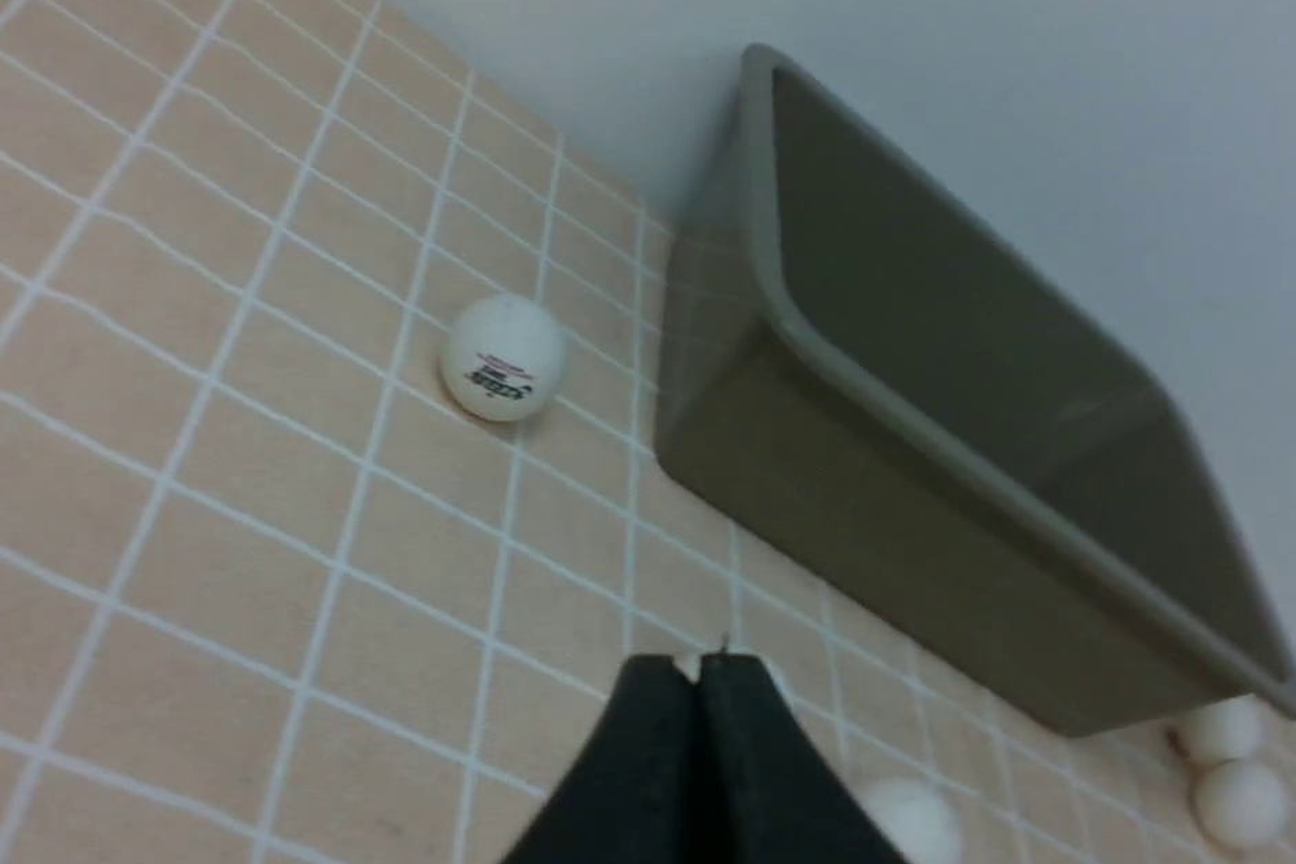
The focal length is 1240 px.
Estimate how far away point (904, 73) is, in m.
0.551
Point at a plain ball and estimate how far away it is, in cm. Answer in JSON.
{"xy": [1220, 726], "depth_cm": 59.4}
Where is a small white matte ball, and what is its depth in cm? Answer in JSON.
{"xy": [1240, 791], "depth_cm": 57.7}
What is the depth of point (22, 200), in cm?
32.4
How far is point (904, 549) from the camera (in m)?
0.452
